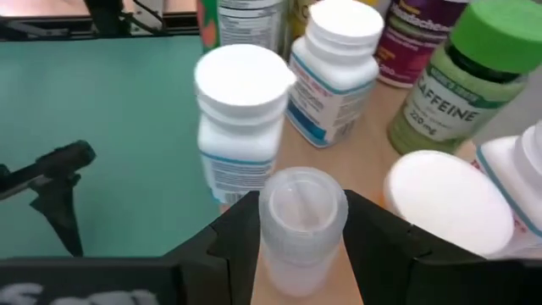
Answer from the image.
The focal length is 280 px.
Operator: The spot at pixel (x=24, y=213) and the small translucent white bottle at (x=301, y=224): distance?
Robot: 35.0cm
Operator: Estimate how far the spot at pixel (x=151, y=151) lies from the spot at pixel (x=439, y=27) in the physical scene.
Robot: 33.1cm
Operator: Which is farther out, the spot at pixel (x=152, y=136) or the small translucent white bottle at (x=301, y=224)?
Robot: The spot at pixel (x=152, y=136)
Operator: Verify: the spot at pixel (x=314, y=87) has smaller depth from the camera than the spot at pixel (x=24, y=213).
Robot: Yes
